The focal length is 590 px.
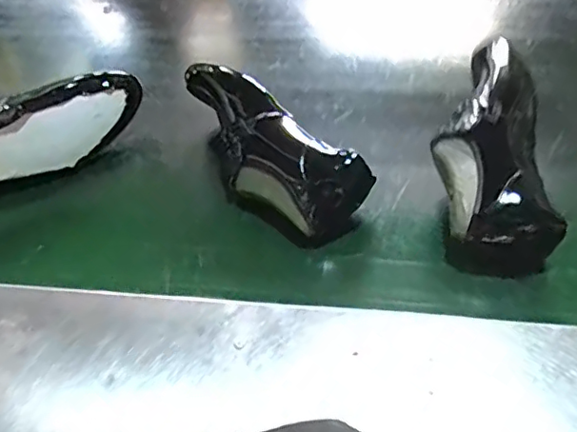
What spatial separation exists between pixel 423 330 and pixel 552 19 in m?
0.55

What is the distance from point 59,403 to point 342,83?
0.51 metres

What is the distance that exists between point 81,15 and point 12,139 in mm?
401

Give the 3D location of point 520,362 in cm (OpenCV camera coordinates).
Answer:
(18.4, 11.6, 46.5)

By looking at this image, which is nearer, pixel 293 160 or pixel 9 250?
pixel 293 160

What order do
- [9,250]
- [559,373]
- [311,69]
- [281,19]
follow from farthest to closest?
[281,19], [311,69], [9,250], [559,373]

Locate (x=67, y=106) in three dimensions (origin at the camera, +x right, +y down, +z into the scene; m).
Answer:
(-0.250, -0.124, 0.662)

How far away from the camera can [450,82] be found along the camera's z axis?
72.4cm

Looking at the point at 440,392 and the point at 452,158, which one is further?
the point at 452,158

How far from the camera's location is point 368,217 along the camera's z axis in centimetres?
61.7

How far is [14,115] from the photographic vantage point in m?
0.65

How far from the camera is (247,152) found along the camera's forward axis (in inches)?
24.07

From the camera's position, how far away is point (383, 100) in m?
0.73

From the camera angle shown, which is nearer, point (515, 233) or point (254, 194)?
point (515, 233)

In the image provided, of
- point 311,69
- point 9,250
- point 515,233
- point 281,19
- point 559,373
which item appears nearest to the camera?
point 559,373

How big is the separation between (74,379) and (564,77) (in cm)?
65.4

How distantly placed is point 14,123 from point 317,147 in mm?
343

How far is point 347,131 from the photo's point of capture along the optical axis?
70.9 cm

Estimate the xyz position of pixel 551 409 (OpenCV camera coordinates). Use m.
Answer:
(0.198, 0.146, 0.442)

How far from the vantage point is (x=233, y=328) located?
1.656ft

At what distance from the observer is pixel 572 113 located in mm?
689

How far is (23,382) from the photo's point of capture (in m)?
0.49

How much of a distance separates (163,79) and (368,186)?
359mm
